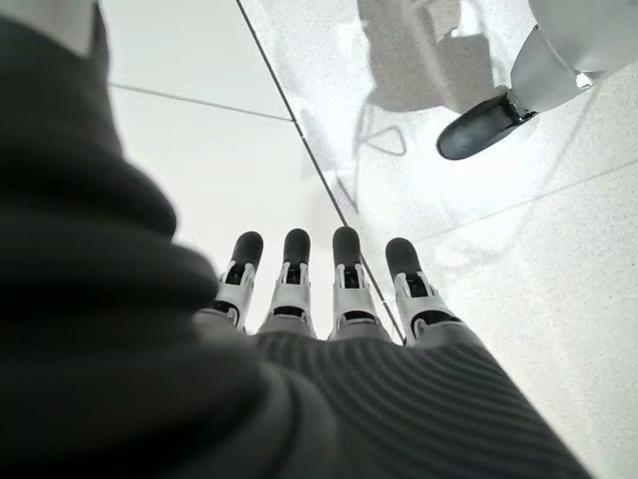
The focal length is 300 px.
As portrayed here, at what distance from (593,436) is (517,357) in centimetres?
21.2

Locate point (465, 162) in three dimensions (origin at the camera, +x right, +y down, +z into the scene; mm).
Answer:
(243, -128, 519)

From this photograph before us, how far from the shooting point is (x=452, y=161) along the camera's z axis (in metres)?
0.524

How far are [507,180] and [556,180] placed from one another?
0.067 metres

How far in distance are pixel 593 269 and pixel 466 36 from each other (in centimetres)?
42.1

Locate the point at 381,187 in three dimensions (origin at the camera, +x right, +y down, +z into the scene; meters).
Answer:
(0.113, -0.095, 0.560)

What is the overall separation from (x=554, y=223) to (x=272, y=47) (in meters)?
0.569

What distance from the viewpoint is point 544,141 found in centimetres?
48.6

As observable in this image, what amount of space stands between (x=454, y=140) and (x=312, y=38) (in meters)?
0.301

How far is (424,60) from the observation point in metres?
0.496

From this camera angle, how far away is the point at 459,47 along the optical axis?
1.577 ft

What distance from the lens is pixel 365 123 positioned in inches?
21.27

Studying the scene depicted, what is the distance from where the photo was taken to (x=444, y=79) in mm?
496

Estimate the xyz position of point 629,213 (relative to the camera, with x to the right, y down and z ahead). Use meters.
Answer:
(0.472, -0.039, 0.480)

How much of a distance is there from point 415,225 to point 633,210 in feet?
1.028

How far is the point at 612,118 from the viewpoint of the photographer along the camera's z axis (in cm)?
45.7

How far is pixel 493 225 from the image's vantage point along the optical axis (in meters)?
0.532

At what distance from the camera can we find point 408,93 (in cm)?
51.3
